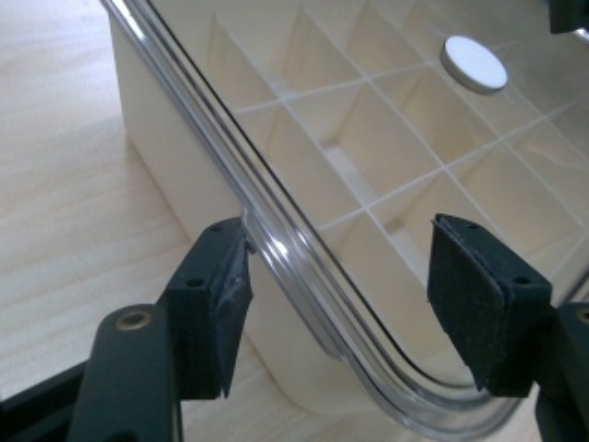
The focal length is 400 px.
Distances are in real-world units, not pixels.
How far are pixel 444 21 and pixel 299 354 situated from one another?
274 millimetres

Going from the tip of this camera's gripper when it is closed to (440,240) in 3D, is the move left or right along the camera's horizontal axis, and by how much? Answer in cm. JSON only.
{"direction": "right", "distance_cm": 2.2}

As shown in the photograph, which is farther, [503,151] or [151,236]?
[503,151]

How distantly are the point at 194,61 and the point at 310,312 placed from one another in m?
0.076

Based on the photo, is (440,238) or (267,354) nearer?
(440,238)

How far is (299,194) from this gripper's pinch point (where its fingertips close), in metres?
0.085

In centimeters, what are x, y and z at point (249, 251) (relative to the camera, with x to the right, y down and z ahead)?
(-1.1, 0.7, 9.6)

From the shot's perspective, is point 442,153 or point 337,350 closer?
point 337,350

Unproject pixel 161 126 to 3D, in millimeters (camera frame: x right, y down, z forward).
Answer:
(-52, -37, 158)

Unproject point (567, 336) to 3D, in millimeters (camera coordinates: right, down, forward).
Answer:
(43, 18, 61)

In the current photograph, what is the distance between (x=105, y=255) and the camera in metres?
0.173

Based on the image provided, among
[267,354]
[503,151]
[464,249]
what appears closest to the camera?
[464,249]

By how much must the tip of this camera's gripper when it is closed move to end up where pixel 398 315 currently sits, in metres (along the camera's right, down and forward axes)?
(0.033, 0.033, 0.058)

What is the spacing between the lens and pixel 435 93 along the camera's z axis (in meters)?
0.245

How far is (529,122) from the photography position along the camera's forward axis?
0.252 metres

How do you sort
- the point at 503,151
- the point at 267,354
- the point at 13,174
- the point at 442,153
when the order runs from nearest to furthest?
the point at 267,354, the point at 13,174, the point at 503,151, the point at 442,153

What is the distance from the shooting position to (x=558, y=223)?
0.707 feet

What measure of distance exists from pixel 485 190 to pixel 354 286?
0.616 ft

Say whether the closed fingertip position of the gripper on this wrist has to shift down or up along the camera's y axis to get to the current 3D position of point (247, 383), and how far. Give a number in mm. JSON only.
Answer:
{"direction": "down", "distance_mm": 59}

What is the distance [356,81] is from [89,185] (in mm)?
141

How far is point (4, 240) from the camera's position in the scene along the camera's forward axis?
0.537 ft

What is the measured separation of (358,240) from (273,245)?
0.091m

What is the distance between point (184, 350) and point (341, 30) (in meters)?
0.250

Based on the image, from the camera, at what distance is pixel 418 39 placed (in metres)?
0.297

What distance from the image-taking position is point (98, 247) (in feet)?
0.570

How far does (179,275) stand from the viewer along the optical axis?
0.074 meters

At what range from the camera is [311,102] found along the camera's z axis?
19.9 centimetres
